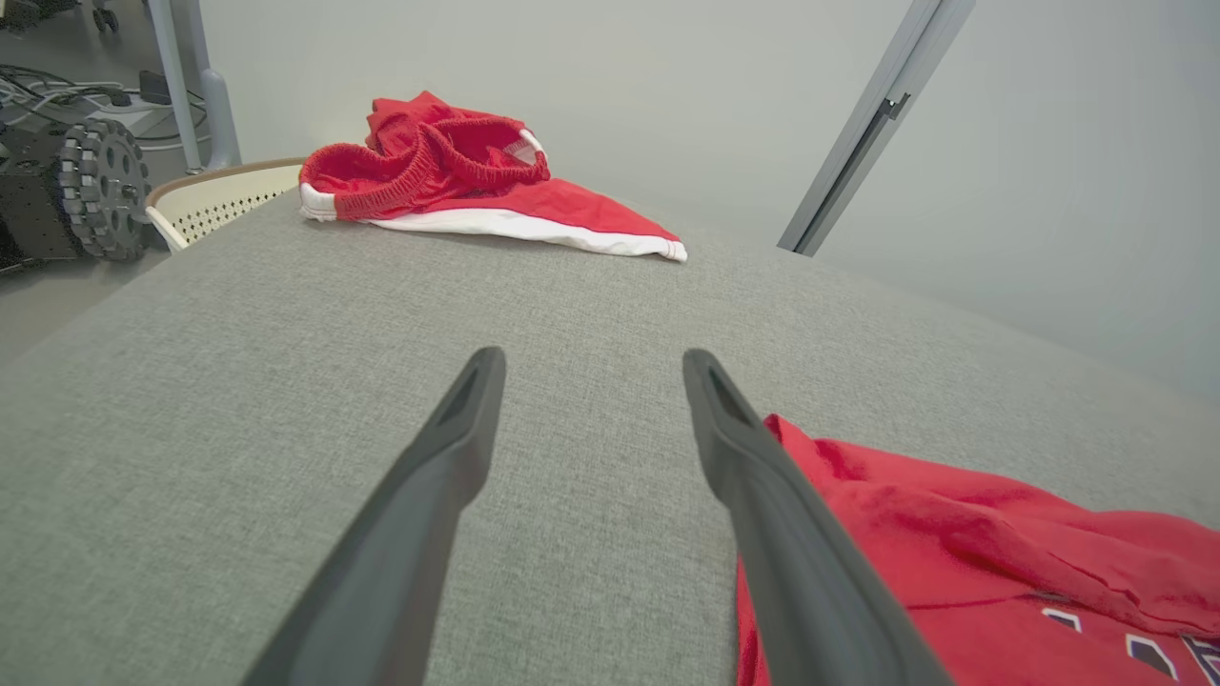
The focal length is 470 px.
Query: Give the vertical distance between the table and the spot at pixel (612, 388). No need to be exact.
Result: Its height is 0 in.
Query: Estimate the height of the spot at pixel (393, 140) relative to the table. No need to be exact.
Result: Its height is 1 in.
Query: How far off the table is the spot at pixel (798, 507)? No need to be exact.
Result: It's 5 in up.
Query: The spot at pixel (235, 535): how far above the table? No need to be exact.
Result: It's 0 in up.
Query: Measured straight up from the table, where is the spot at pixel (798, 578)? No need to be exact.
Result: Its height is 5 in.
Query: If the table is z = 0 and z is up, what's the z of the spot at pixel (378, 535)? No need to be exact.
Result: It's 5 in up.
